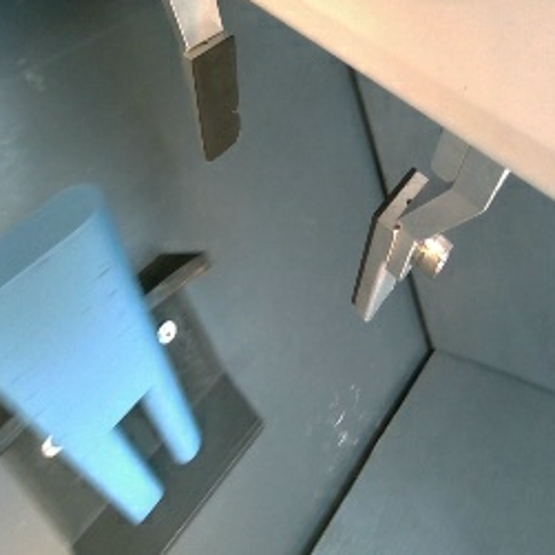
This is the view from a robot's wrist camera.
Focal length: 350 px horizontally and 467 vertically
Question: Would you say point column 279, row 76 or point column 98, row 266 is farther from the camera?
(A) point column 279, row 76
(B) point column 98, row 266
Answer: A

Question: Would you say point column 43, row 36 or point column 520, row 531 is farther from the camera?
(A) point column 520, row 531
(B) point column 43, row 36
Answer: A

Question: Would you say point column 520, row 317 or point column 116, row 270 is farther from the camera?
(A) point column 116, row 270
(B) point column 520, row 317
Answer: B

Question: Say how far point column 520, row 531 is from point column 518, row 277.
(A) 10 cm
(B) 6 cm
(C) 17 cm
(D) 4 cm
Answer: C

Question: So how far is point column 43, row 36 from point column 520, row 317?
(A) 43 cm
(B) 22 cm
(C) 11 cm
(D) 86 cm
Answer: A

Question: Find the depth of point column 518, row 277.
(A) 141 cm
(B) 34 cm
(C) 69 cm
Answer: B

Question: Point column 279, row 76 to point column 116, row 270, how far?
(A) 31 cm
(B) 20 cm
(C) 48 cm
(D) 13 cm
Answer: B

